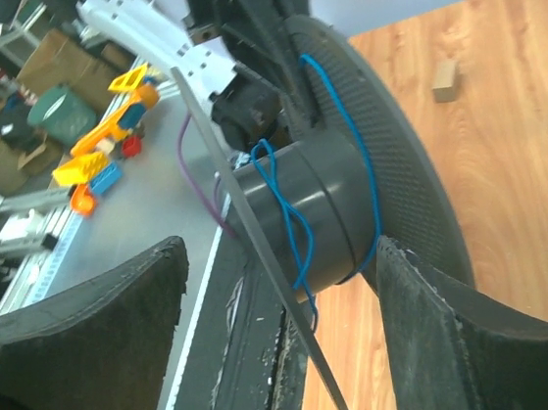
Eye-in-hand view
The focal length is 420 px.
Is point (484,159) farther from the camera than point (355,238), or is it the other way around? point (484,159)
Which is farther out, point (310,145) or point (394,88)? point (394,88)
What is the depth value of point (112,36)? 20.1 inches
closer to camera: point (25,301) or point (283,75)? point (283,75)
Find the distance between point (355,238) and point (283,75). 3.8 inches
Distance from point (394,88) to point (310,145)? 17.1 inches
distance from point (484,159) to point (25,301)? 29.5 inches
